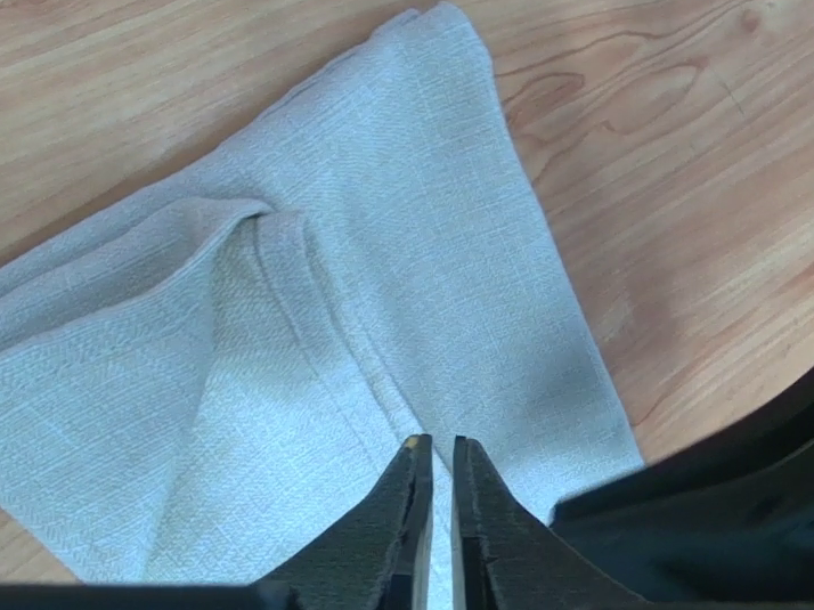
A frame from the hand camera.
The cloth at (x=174, y=381) on the left side of the tool? Answer yes or no. Yes
Please estimate how far the cloth at (x=174, y=381) lies ahead of the gripper tips along its pointing axis. Report lengths in centimetres. About 2.8 centimetres
